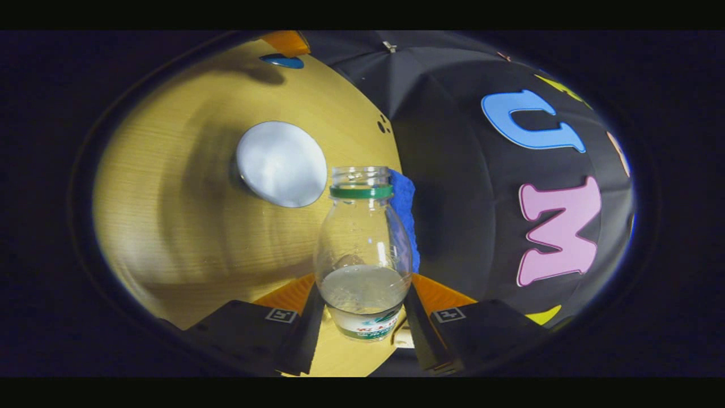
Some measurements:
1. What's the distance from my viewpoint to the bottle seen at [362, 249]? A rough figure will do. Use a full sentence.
Along the camera's viewing axis, the bottle seen at [362, 249] is 93 millimeters out.
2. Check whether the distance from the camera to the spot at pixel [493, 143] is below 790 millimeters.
Yes
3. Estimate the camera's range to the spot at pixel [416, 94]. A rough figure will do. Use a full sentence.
From where the picture was taken, the spot at pixel [416, 94] is about 465 millimeters away.
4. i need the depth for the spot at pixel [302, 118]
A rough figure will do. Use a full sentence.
The distance between the lens and the spot at pixel [302, 118] is 181 millimeters.
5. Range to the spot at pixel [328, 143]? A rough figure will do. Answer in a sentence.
The distance between the camera and the spot at pixel [328, 143] comes out to 224 millimeters.
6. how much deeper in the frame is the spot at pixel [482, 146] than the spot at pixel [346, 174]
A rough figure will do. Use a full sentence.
Taking the spot at pixel [346, 174] as the reference, the spot at pixel [482, 146] is farther away by 273 millimeters.
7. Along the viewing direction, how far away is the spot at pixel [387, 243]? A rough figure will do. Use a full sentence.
The range from the camera to the spot at pixel [387, 243] is 96 millimeters.
